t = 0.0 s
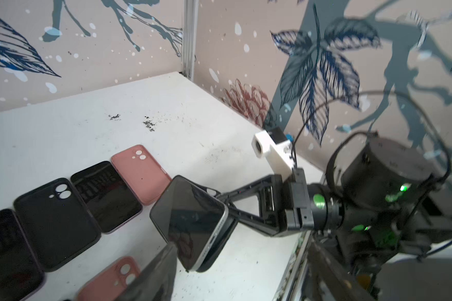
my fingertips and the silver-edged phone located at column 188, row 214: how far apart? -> 0.129 metres
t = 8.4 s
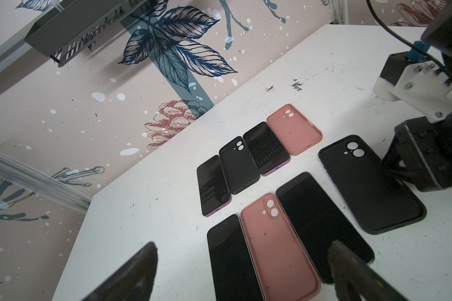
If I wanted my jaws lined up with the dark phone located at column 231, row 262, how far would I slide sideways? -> 0.015 metres to the left
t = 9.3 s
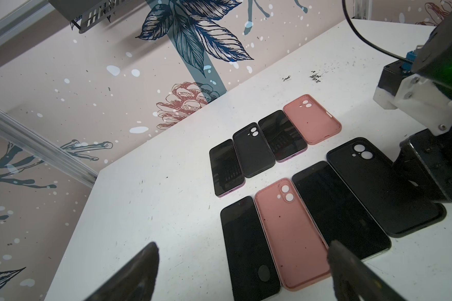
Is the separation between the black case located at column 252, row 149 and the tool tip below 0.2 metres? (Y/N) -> N
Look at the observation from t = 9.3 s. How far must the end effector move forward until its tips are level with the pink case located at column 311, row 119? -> 0.328 metres
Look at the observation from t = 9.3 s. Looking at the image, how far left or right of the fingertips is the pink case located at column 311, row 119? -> 0.166 metres to the right
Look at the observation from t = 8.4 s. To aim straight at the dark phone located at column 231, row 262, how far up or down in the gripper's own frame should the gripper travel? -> 0.189 metres down
